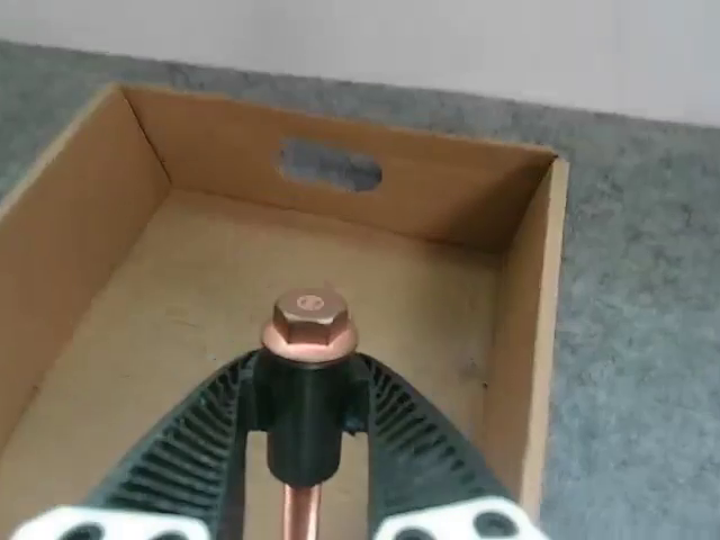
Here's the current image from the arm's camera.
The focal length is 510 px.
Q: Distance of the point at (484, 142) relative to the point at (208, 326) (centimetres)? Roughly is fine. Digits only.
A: 14
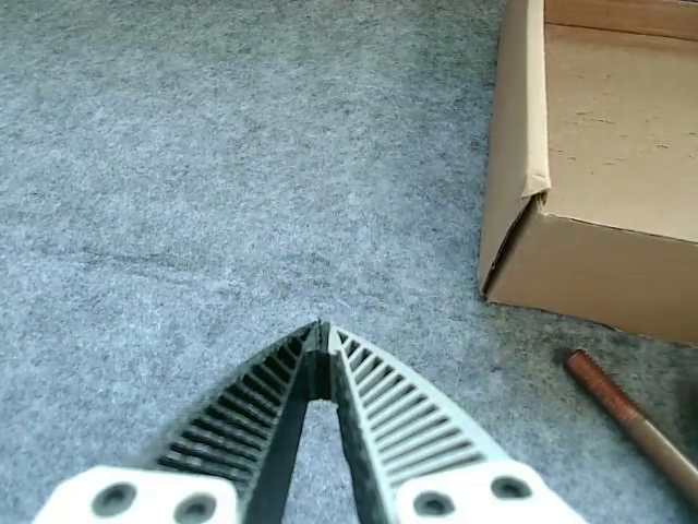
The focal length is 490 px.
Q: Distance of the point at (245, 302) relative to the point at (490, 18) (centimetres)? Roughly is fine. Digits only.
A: 20
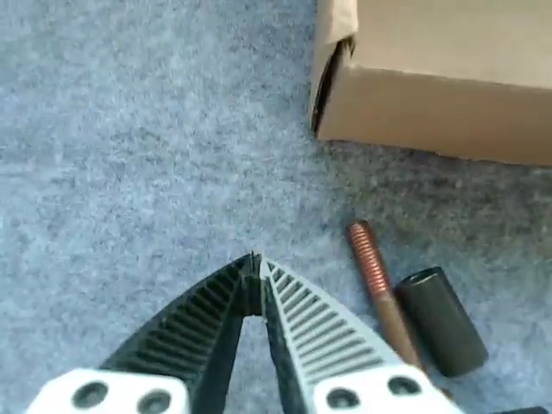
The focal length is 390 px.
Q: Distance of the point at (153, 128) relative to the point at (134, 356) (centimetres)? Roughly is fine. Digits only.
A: 9
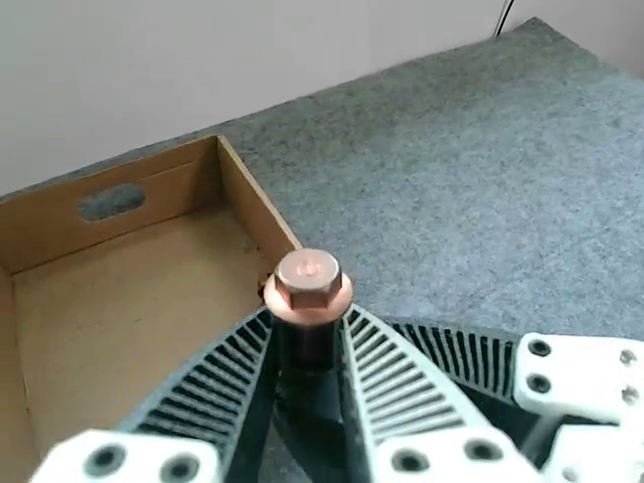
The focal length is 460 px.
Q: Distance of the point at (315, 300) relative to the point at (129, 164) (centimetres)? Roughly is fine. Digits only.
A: 27
